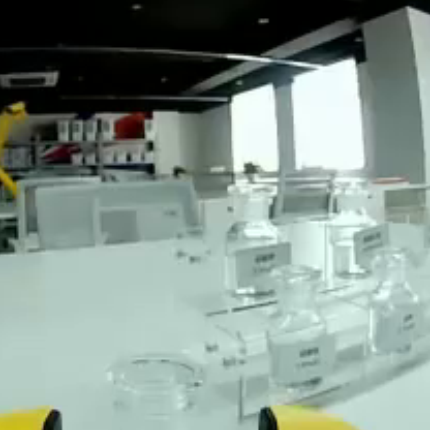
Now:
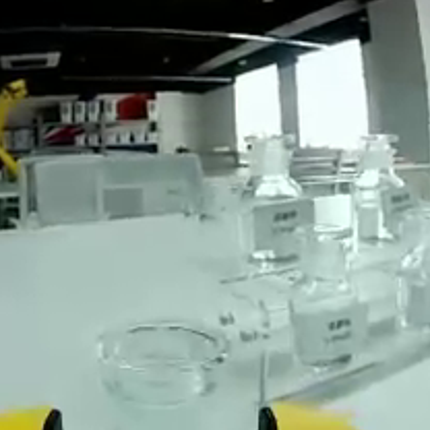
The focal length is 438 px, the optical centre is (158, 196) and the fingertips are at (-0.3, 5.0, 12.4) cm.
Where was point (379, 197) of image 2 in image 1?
[352, 237]
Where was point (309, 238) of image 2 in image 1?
[284, 279]
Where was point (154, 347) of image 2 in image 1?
[147, 375]
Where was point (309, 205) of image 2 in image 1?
[286, 248]
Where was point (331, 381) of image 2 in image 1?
[306, 399]
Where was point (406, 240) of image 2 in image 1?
[376, 276]
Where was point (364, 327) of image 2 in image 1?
[333, 354]
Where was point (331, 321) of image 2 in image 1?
[303, 349]
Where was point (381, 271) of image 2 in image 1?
[352, 304]
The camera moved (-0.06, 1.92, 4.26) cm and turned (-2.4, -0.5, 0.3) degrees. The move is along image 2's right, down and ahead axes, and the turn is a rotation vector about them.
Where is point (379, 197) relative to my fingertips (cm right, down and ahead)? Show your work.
Same point in image 1: (352, 237)
Lens distortion: too large to triangulate
Depth by eye ≈ 31.3 cm
Right of the camera ≈ 17.4 cm
Down from the camera ≈ 0.1 cm
Offset = (right, down, depth) - fingertips = (17.4, 0.1, 31.3) - (-0.3, 5.0, 12.4) = (17.7, -4.9, 18.9) cm
Would the fingertips close on that exact spot? no
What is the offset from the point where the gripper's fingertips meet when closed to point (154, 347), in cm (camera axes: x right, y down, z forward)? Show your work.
Same point in image 1: (147, 375)
Lens distortion: too large to triangulate
Depth by eye ≈ 11.8 cm
Right of the camera = (x - centre x) · depth / focal length = (154 - 158) · 11.8 / 438 = -0.1 cm
Down from the camera = (y - centre y) · depth / focal length = (347 - 196) · 11.8 / 438 = 4.1 cm
Offset = (right, down, depth) - fingertips = (-0.1, 4.1, 11.8) - (-0.3, 5.0, 12.4) = (0.2, -0.9, -0.6) cm
Would the fingertips close on that exact spot? yes
